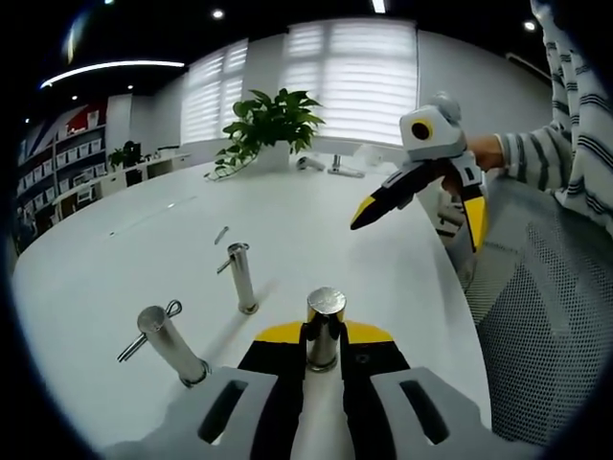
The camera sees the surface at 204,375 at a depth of 9.6 cm.
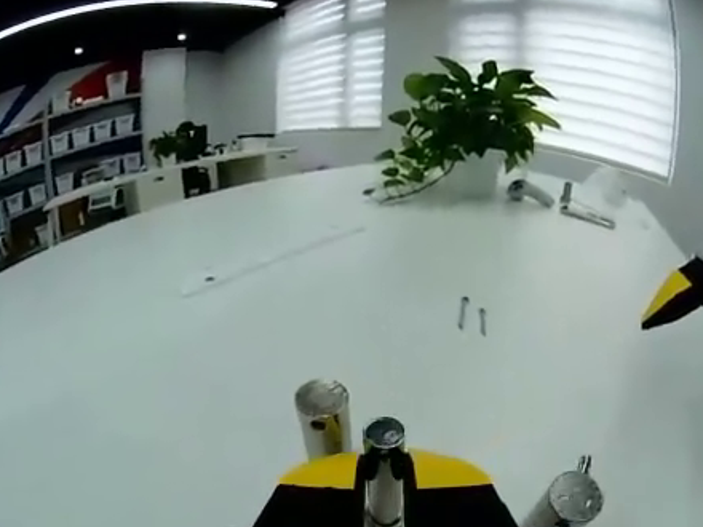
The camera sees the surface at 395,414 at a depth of 18.4 cm.
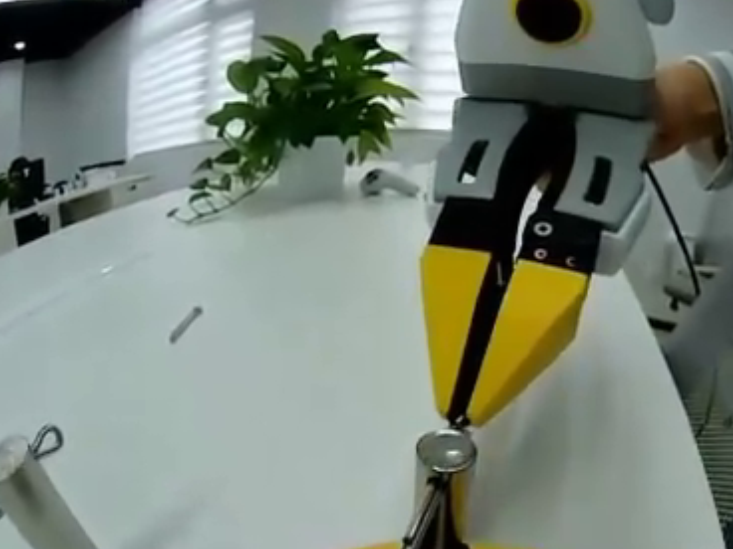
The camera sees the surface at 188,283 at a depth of 39.0 cm.
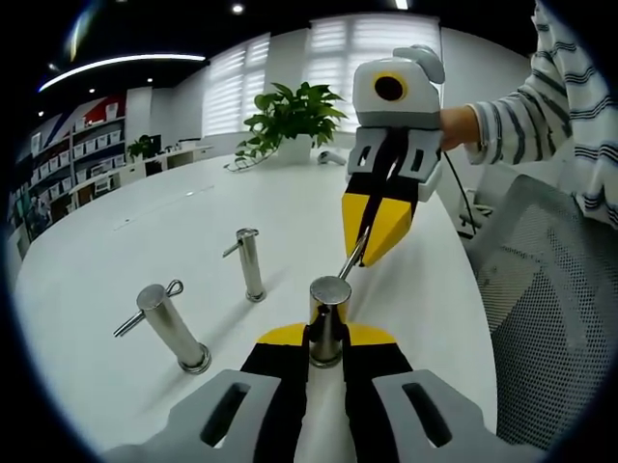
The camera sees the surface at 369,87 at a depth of 13.1 cm.
